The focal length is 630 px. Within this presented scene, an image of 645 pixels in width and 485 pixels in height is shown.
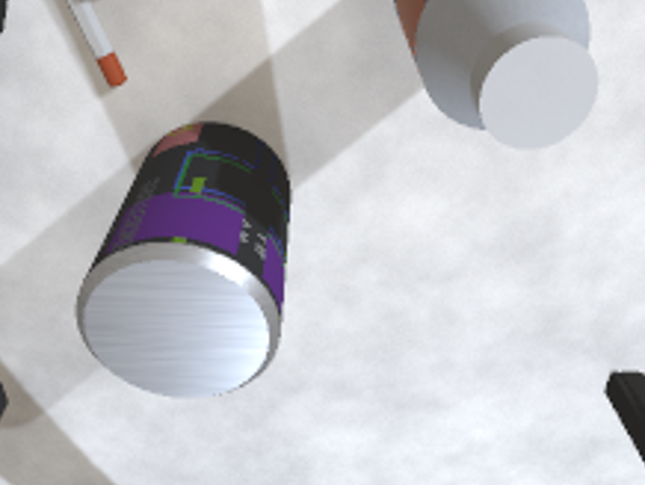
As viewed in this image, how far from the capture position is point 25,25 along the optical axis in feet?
0.901

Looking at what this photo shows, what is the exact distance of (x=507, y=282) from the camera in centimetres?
35.1

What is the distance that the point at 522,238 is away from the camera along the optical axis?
0.335 meters

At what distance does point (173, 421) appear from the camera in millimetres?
413

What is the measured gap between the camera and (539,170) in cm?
31.3

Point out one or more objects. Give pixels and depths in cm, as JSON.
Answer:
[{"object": "bottle", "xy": [495, 34], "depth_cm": 17.1}, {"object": "can", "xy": [193, 267], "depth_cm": 20.9}]
